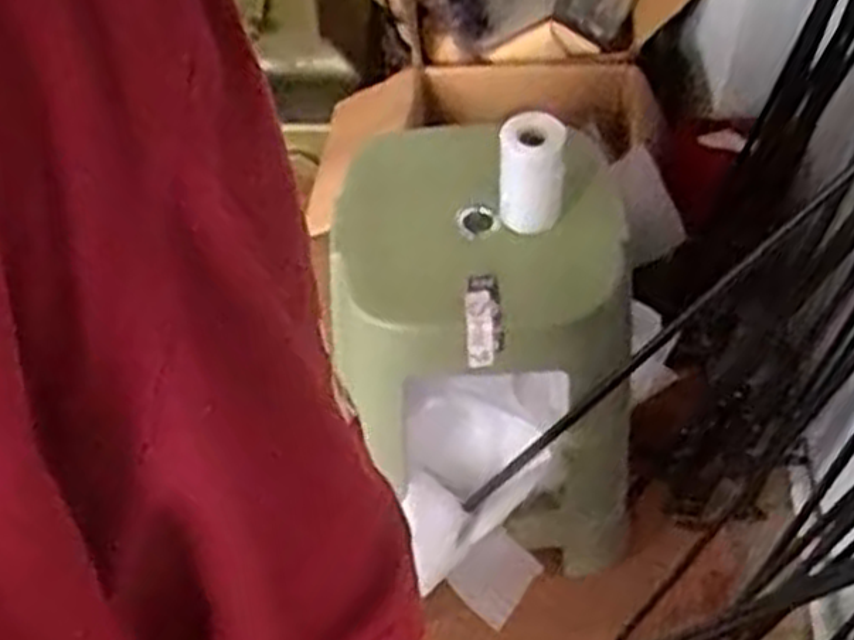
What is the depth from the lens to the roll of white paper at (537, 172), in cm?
103.1
